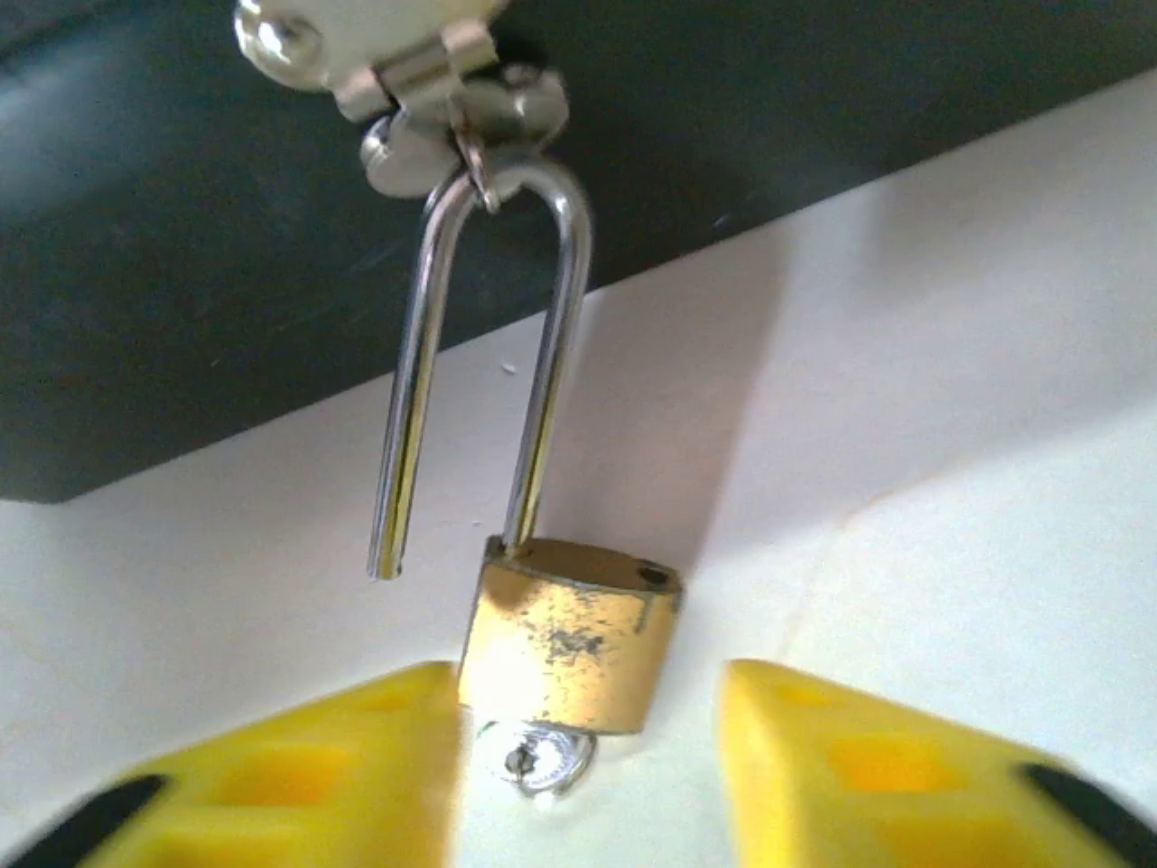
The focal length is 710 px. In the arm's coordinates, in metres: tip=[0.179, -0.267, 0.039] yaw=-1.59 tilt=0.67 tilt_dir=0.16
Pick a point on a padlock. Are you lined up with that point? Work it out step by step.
Padlock: at (572, 624)
Going straight down, the gripper lands at: (600, 687)
Gap right in the picture: about -0.003 m
Gap up in the picture: about 0.009 m
Picture right, in the arm's axes = (cos(yaw), sin(yaw)) = (cos(-1.59), sin(-1.59)) = (-0.019, -1.000)
Picture up, in the arm's axes = (-sin(yaw), cos(yaw)) = (1.000, -0.019)
Move = gap right * picture right + gap up * picture up = -0.003 * (-0.019, -1.000) + 0.009 * (1.000, -0.019) = (0.009, 0.003) m
Goal = tip + move = (0.179, -0.267) + (0.009, 0.003) = (0.188, -0.264) m
Length of the move = sqrt(0.009^2 + 0.003^2) = 0.009 m
Lined up (within 0.02 m)? 0.009 < 0.02, so yes
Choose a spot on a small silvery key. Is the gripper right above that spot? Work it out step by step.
Small silvery key: at (539, 760)
Going straight down, the gripper lands at: (600, 687)
Gap right in the picture: about -0.013 m
Gap up in the picture: about -0.014 m
Picture right, in the arm's axes = (cos(yaw), sin(yaw)) = (cos(-1.59), sin(-1.59)) = (-0.019, -1.000)
Picture up, in the arm's axes = (-sin(yaw), cos(yaw)) = (1.000, -0.019)
Move = gap right * picture right + gap up * picture up = -0.013 * (-0.019, -1.000) + (-0.014) * (1.000, -0.019) = (-0.014, 0.013) m
Goal = tip + move = (0.179, -0.267) + (-0.014, 0.013) = (0.165, -0.254) m
Length of the move = sqrt((-0.014)^2 + 0.013^2) = 0.019 m
Lined up (within 0.02 m)? 0.019 < 0.02, so yes
